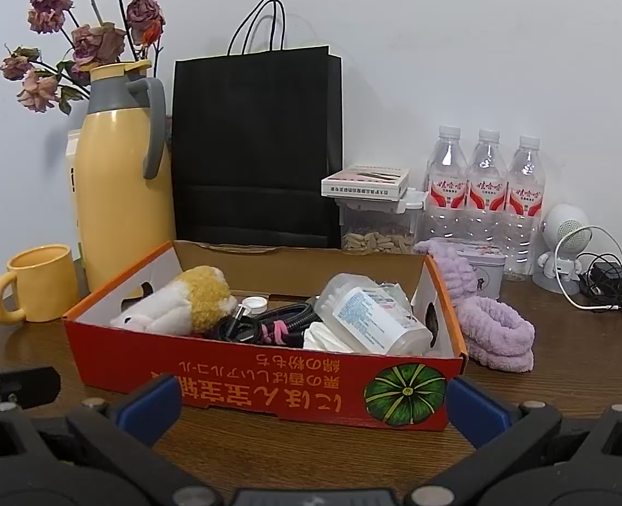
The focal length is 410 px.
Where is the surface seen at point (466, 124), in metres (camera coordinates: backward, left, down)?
(-0.584, -0.241, -0.204)

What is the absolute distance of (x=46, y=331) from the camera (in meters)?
0.42

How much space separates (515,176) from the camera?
1.821 ft

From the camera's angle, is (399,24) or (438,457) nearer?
(438,457)

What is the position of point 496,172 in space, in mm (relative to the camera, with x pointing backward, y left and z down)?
(-563, -279, -125)

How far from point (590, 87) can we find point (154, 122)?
0.65 metres

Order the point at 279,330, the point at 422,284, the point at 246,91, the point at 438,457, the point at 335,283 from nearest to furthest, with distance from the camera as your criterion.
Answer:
the point at 438,457
the point at 335,283
the point at 279,330
the point at 422,284
the point at 246,91

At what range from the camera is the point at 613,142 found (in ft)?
1.70

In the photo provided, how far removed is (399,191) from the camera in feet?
1.60

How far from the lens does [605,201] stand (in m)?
0.55

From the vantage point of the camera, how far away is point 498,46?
20.82 inches

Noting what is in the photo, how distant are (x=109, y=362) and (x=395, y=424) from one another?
0.24 metres

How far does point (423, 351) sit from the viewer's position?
0.30 meters

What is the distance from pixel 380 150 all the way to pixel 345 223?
162mm

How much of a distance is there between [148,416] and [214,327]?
0.25 meters

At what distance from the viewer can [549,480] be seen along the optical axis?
0.167 ft

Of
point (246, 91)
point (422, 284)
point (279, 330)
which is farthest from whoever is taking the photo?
point (246, 91)

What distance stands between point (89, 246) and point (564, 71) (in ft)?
2.47

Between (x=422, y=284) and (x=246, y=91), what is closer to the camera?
(x=422, y=284)

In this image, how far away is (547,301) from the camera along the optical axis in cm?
51.3

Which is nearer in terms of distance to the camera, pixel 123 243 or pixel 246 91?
pixel 123 243

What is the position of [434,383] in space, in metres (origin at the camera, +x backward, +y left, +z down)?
(-0.266, -0.087, 0.091)

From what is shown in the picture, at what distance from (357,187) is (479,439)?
0.42m
